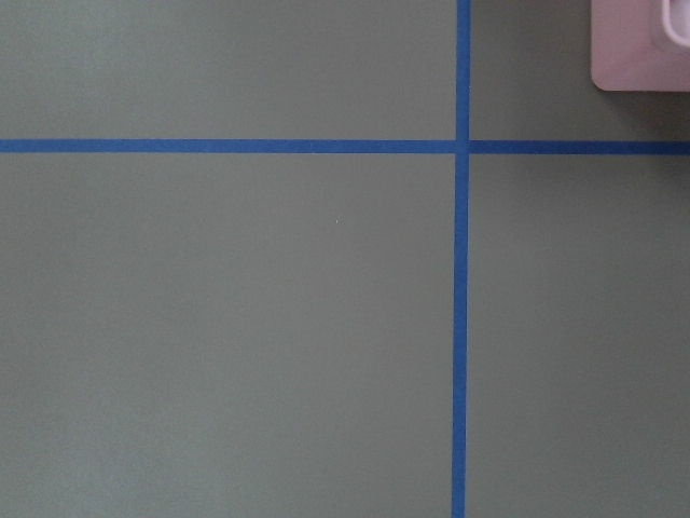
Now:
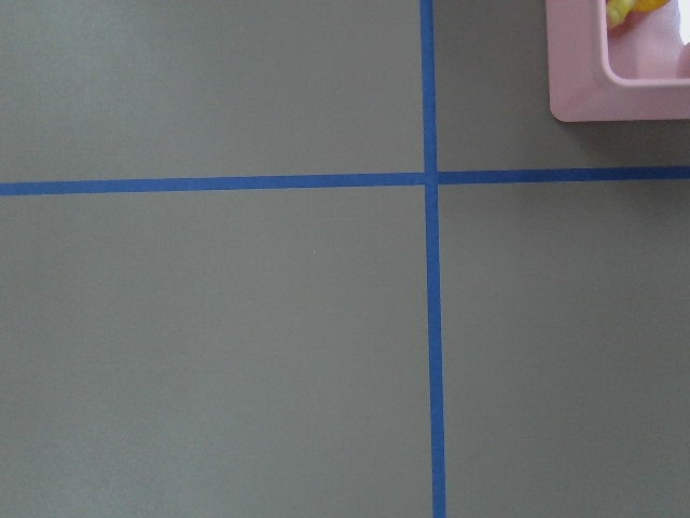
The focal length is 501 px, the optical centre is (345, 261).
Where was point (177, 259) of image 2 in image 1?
[191, 225]
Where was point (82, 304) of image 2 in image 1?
[91, 269]
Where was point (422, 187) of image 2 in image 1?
[452, 156]
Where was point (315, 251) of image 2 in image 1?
[337, 221]
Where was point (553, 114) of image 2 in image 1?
[594, 82]
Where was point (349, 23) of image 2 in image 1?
out of view
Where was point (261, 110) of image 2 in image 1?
[284, 69]
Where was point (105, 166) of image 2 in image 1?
[117, 124]
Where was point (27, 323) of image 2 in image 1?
[33, 287]
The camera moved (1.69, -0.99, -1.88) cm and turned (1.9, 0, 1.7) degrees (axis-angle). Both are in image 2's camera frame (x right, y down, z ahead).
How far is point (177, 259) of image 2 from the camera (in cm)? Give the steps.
In image 1: (191, 225)
Lens distortion: small
With the camera's turn undone = (191, 225) rotated by (-1.9, 0, -1.7) degrees = (191, 246)
Shift in x = 191 − 177 = 14 px
Pixels from centre = 191 − 345 = -154 px
Depth = (focal length × move right − pixels from centre × move ahead) / shift = (501 × 1.69 − (-154) × (-1.88)) / 14 = (846.69 − 289.52) / 14 = 557.17 / 14 = 39.8 cm
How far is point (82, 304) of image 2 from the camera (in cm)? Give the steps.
In image 1: (91, 269)
Lens distortion: small
With the camera's turn undone = (91, 269) rotated by (-1.9, 0, -1.7) degrees = (91, 293)
Shift in y = 293 − 304 = -11 px
Pixels from centre = 293 − 261 = 32 px
Depth = (focal length × move down − pixels from centre × move ahead) / shift = (501 × (-0.99) − 32 × (-1.88)) / (-11) = (-495.99 − (-60.16)) / (-11) = -435.83 / (-11) = 39.6 cm
